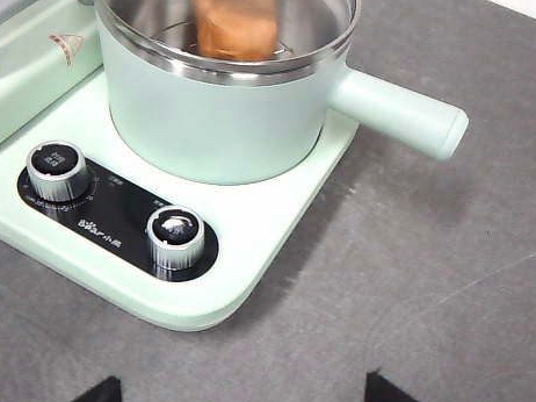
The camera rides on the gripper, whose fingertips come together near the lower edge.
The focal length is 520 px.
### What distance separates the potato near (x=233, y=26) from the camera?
31.0 cm

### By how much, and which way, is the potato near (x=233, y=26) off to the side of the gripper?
0.6 cm left

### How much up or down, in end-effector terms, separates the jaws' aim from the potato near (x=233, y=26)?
9.2 cm up

